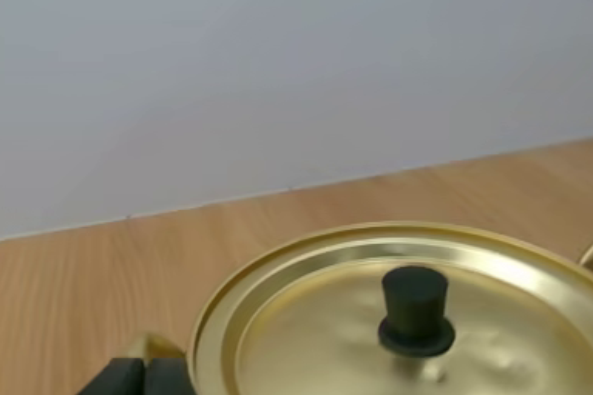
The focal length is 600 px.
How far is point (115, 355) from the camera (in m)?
0.349
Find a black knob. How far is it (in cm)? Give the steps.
Position in the image: (416, 330)
Edges: (416, 266), (416, 355)
Size in the image = 355 - 266 = 89 px
True size ~ 3.2 cm
Distance from the camera = focal length * true size / size in the image = 600 * 3.2 / 89 = 21.6 cm
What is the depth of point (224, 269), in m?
0.415
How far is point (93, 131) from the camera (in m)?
0.467
